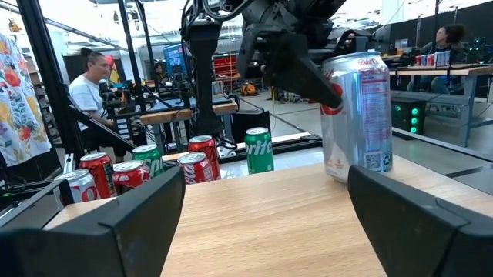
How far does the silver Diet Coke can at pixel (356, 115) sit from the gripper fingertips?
153 millimetres
